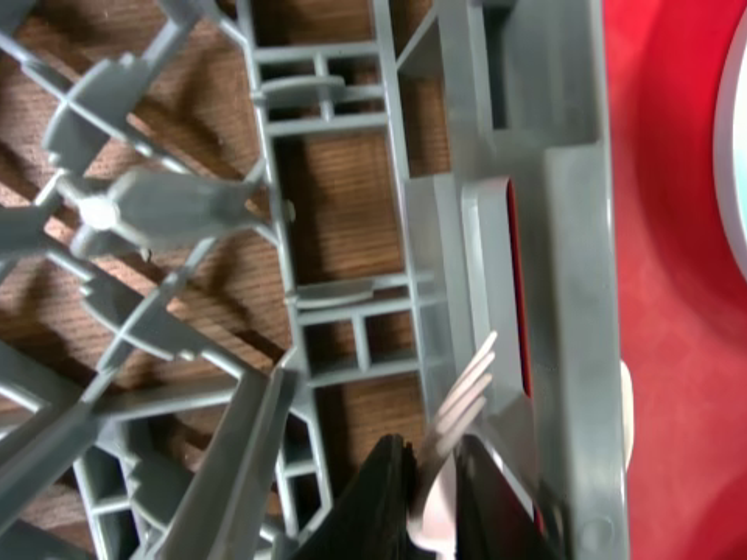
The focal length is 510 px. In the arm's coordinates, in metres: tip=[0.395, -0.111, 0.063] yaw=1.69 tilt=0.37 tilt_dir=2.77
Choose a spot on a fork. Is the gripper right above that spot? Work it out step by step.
Fork: at (458, 408)
Going straight down, the gripper lands at: (430, 459)
Gap right in the image: about 0.006 m
Gap up in the image: about 0.008 m
Image right, in the arm's axes = (cos(yaw), sin(yaw)) = (cos(1.69), sin(1.69)) = (-0.119, 0.993)
Image up, in the arm's axes = (-sin(yaw), cos(yaw)) = (-0.993, -0.119)
Move = gap right * image right + gap up * image up = 0.006 * (-0.119, 0.993) + 0.008 * (-0.993, -0.119) = (-0.009, 0.005) m
Target = tip + move = (0.395, -0.111) + (-0.009, 0.005) = (0.386, -0.106) m
Distance to move = sqrt((-0.009)^2 + 0.005^2) = 0.010 m
Lined up (within 0.02 m)? 0.010 < 0.02, so yes
